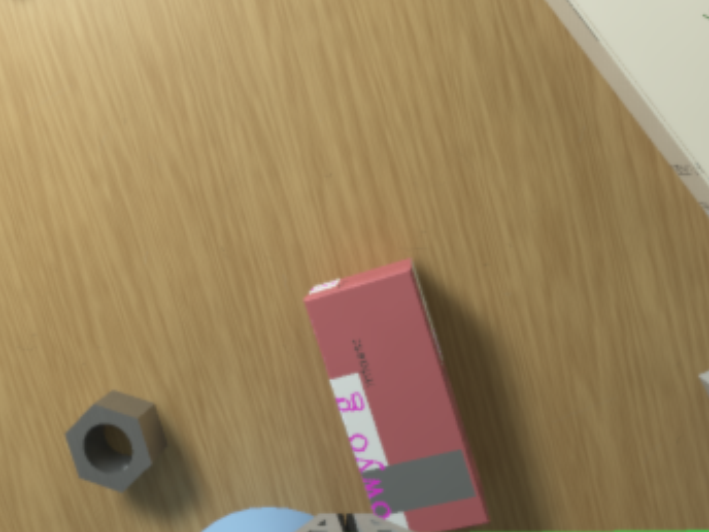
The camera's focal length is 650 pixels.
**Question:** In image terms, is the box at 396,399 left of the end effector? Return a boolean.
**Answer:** false

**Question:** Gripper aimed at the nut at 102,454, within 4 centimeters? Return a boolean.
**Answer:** false

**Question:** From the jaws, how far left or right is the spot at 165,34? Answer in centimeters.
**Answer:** left by 5.9 centimeters

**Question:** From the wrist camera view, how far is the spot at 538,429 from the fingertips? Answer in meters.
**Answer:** 0.114 meters

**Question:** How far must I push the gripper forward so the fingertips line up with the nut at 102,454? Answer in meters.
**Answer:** 0.111 meters

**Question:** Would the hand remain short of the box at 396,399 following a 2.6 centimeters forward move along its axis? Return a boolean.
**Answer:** true

